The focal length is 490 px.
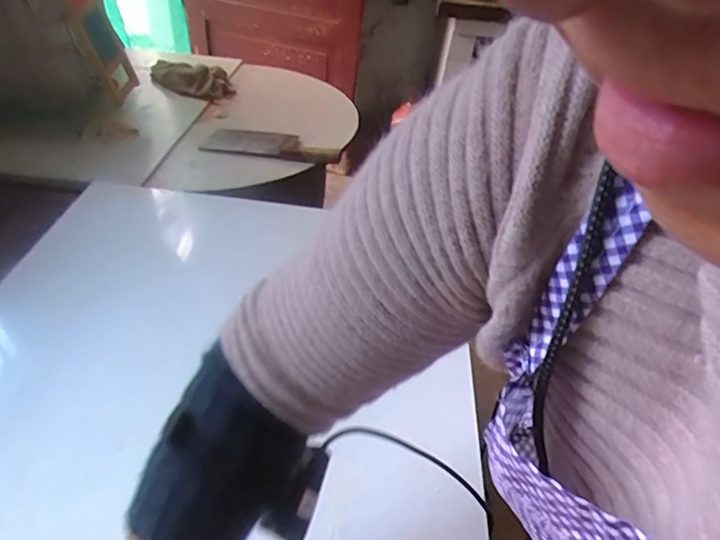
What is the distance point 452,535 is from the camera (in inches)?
17.93

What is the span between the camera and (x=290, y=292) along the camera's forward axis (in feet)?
0.946

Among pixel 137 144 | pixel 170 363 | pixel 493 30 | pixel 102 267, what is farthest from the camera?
pixel 493 30

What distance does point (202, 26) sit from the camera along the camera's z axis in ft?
7.160

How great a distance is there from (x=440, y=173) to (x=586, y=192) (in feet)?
0.187

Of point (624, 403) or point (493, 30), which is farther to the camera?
point (493, 30)

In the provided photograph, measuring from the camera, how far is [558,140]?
0.573 feet

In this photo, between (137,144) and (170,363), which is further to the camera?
(137,144)

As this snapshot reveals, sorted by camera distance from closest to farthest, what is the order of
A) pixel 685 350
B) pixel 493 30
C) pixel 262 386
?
pixel 685 350, pixel 262 386, pixel 493 30

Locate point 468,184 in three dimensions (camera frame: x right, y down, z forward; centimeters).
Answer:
(4.3, -3.4, 19.5)

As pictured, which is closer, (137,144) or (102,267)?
(102,267)

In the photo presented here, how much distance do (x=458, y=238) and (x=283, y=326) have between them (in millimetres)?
127

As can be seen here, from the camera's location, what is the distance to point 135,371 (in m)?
0.731

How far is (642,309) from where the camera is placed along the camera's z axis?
0.583ft

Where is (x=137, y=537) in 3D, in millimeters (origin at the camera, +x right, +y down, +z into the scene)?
(-133, 161, 294)

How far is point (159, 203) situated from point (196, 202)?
0.058 metres

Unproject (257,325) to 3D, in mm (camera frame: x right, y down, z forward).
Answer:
(-63, 34, 298)

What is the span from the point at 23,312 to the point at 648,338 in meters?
0.695

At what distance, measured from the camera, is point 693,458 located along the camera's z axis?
17.4cm

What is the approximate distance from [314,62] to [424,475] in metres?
1.906

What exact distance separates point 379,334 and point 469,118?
116mm

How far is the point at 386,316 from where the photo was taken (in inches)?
9.74

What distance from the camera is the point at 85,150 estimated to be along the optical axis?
1.000 m
